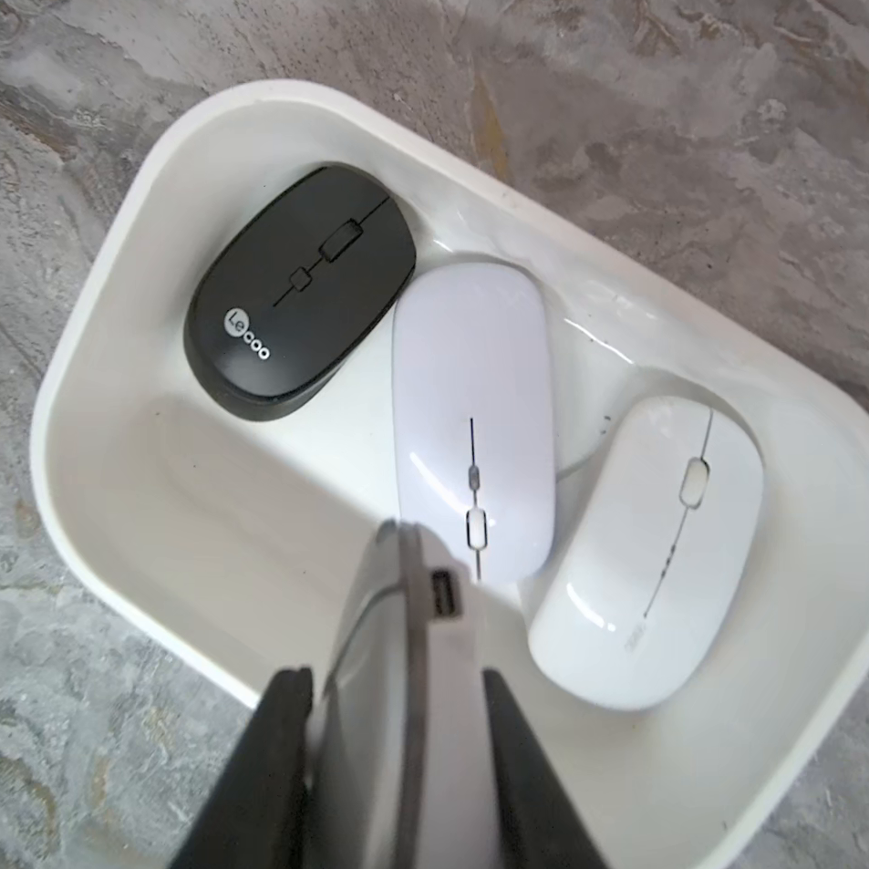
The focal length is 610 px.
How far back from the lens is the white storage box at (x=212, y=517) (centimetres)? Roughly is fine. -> 25 centimetres
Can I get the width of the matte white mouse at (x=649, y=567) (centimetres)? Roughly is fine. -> 6 centimetres
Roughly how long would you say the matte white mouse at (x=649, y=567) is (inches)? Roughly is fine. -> 4 inches
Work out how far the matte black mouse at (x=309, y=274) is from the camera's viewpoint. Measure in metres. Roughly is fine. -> 0.22 metres
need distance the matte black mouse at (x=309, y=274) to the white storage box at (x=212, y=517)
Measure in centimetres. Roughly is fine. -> 10 centimetres
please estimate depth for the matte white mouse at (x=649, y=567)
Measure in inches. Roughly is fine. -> 8 inches
